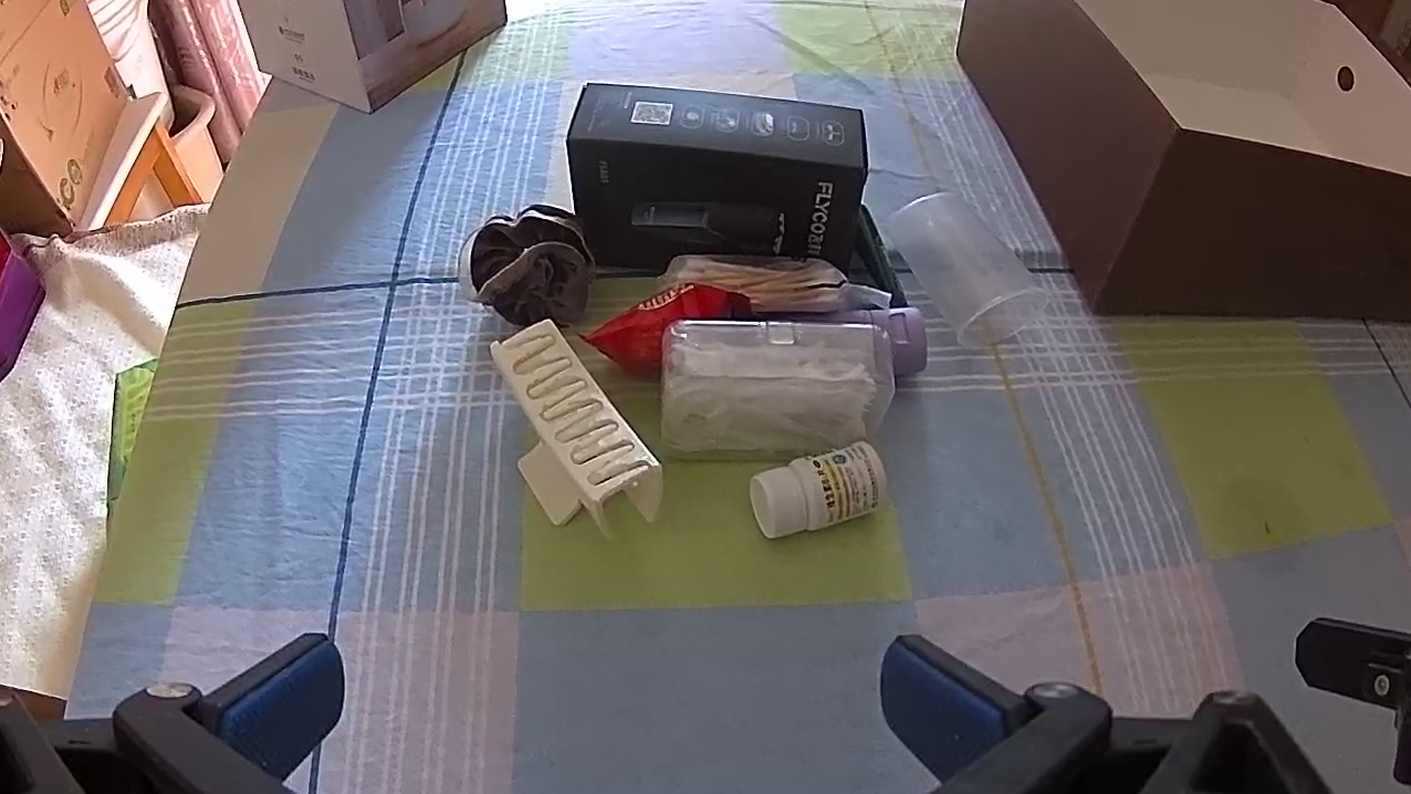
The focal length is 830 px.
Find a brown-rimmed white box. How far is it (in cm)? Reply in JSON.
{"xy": [1222, 149], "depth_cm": 26.8}
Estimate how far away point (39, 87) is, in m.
0.86
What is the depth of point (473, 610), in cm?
30.0
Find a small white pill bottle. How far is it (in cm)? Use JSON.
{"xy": [828, 489], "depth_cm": 29.2}
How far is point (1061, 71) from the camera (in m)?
0.35
